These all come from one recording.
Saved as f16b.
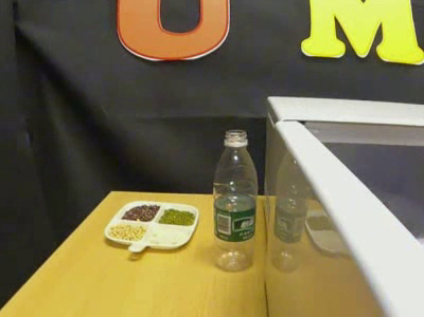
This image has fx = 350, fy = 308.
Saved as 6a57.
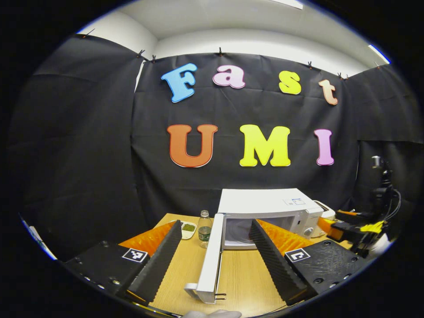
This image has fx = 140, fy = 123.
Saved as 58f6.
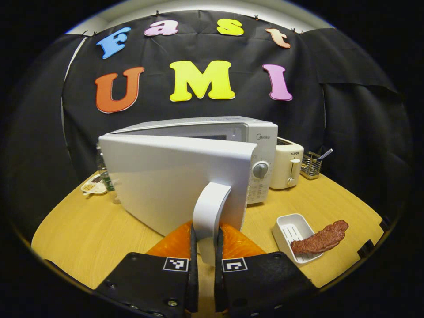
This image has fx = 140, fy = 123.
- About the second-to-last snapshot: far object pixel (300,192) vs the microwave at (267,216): pixel (300,192)
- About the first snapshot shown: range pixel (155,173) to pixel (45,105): 13 inches
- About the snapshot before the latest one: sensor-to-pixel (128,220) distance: 28 inches
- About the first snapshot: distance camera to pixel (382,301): 3 inches
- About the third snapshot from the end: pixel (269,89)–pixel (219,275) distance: 19 inches
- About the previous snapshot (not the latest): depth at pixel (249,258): 16 inches
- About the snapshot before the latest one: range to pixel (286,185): 31 inches
